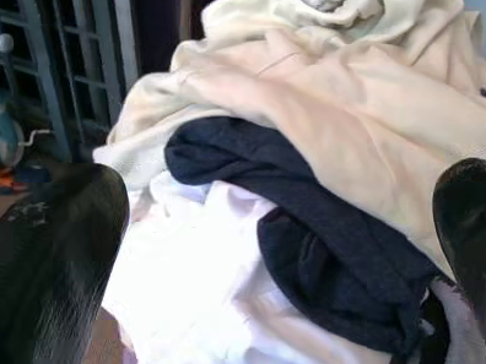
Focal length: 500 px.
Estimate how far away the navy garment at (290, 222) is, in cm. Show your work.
Actual span ≈ 15.5 cm
Edge pixels: (178, 130), (418, 327)
Apparent span = √((418 − 178)² + (327 − 130)²) = 310 px
Depth = focal length × actual span / apparent span = 500 × 15.5 / 310 = 25.0 cm
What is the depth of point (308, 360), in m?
0.208
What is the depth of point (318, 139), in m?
0.245
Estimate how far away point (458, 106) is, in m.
0.243
